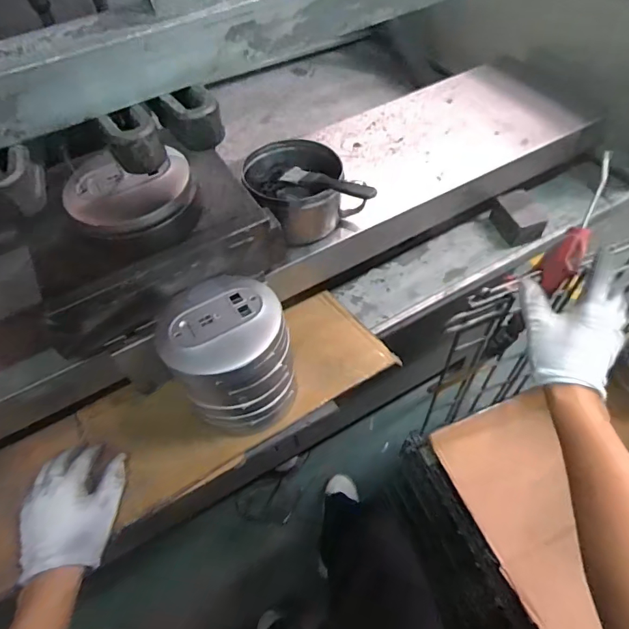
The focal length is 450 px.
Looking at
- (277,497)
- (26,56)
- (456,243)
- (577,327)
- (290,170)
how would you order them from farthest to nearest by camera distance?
(277,497)
(456,243)
(290,170)
(577,327)
(26,56)

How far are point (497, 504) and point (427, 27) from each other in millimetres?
970

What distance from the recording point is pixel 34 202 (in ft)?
0.908

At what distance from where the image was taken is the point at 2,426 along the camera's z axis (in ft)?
1.725

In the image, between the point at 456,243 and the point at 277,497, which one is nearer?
the point at 456,243

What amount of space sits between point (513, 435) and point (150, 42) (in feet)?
2.429

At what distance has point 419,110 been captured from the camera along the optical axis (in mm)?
794

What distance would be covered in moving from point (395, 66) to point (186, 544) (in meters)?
1.301

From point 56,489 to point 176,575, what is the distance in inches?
30.50

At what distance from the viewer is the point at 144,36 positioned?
27.4 centimetres

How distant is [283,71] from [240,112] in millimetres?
229

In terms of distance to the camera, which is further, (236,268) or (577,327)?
(236,268)

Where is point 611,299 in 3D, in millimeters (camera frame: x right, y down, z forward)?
(303, -15, 458)

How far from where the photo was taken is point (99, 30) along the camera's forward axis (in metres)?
0.272

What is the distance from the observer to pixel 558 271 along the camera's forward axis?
0.488 meters

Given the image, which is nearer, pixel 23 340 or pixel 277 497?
pixel 23 340

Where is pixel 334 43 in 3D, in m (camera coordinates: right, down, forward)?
(0.053, -0.724, 1.204)

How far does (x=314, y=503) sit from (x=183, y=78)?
111.3 cm

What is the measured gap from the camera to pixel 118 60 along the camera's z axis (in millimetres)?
276

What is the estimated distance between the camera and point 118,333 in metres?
0.515

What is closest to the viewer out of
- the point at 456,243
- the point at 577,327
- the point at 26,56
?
the point at 26,56

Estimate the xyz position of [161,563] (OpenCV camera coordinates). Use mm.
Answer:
(-371, 603, 1089)

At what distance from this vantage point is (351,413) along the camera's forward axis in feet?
4.107
